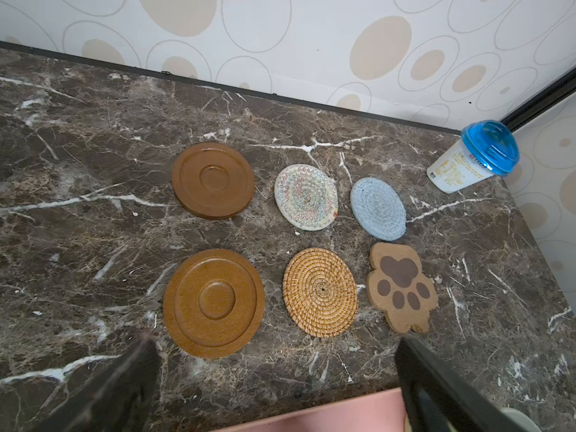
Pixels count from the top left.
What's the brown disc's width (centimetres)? The brown disc has a width of 10.8 centimeters.
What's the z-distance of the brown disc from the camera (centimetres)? The range from the camera to the brown disc is 33.2 centimeters.
